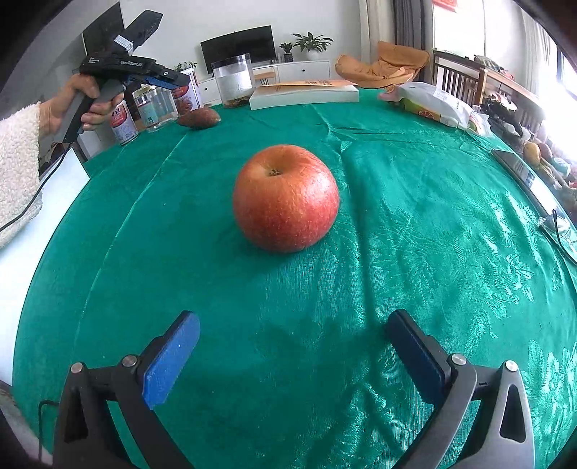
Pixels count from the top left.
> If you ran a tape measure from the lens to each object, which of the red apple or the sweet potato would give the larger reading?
the sweet potato
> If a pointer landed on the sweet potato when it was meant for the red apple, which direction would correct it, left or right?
right
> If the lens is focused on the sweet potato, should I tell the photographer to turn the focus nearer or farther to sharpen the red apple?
nearer
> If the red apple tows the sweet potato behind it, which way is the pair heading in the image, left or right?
right
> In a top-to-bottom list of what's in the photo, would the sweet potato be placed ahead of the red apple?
yes
